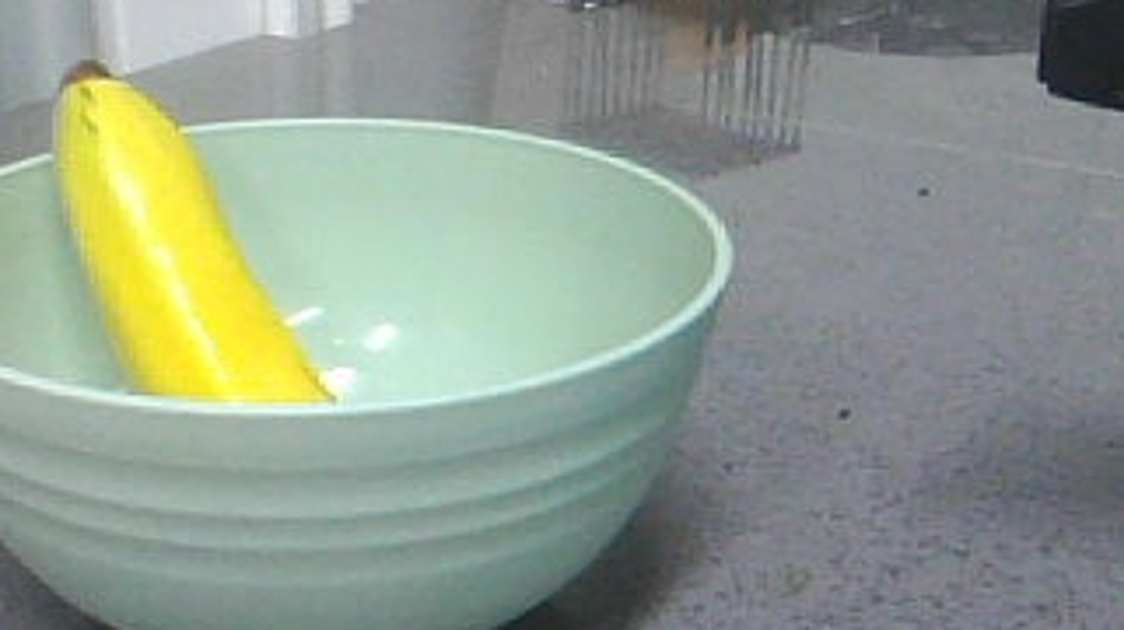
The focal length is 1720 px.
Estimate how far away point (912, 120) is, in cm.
83.1
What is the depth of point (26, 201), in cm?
45.3
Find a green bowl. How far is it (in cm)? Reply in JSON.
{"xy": [498, 295], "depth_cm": 48.4}
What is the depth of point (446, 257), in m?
0.494
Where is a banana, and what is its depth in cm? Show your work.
Position in the image: (194, 323)
Opposite edges: (97, 290), (222, 221)
Size in pixels = √((222 − 97)² + (290 − 221)²) = 143 px
Actual size ≈ 3.7 cm
Distance = focal length × actual size / size in pixels = 1720 × 3.7 / 143 = 44.5 cm
